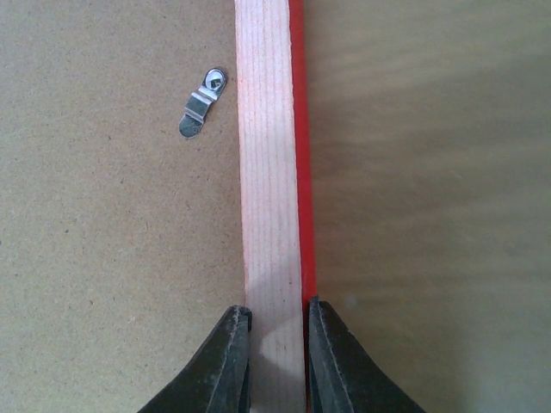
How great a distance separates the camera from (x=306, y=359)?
0.084 metres

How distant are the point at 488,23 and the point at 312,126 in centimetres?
5.6

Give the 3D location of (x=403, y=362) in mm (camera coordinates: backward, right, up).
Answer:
(-95, 36, -44)

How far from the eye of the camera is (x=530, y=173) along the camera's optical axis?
8.8cm

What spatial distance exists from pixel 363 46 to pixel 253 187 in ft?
0.187

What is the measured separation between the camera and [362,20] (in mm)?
104

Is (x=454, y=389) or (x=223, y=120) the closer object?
(x=454, y=389)

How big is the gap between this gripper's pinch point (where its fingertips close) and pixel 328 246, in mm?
27

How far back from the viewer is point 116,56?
12.7 cm

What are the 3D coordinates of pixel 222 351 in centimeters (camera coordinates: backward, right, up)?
(-7.1, -1.1, -3.0)

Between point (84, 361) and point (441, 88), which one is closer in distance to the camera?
point (441, 88)

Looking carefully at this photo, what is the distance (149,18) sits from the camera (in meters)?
0.124

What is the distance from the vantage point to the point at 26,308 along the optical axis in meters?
0.135

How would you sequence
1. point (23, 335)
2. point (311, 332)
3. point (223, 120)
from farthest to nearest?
point (23, 335) > point (223, 120) > point (311, 332)

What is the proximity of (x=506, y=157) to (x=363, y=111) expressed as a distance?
41mm

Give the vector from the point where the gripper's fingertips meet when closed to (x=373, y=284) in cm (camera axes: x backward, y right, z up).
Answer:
(-0.3, 2.8, 1.0)

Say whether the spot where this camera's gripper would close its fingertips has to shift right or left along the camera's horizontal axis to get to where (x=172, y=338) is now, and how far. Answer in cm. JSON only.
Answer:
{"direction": "left", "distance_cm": 3.6}

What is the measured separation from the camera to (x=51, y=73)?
137 millimetres

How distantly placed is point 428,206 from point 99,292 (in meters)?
0.118

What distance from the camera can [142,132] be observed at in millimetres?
122

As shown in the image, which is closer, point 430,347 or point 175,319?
point 430,347

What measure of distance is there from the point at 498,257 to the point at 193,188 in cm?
9.3

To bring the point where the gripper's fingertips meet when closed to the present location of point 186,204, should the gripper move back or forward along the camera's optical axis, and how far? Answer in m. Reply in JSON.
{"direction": "forward", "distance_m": 0.019}

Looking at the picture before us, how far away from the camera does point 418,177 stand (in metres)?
0.097

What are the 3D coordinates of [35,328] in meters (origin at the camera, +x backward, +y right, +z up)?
(-0.134, -0.097, -0.048)

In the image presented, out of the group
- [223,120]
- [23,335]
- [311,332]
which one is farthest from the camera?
[23,335]

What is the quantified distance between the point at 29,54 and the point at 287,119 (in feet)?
0.415
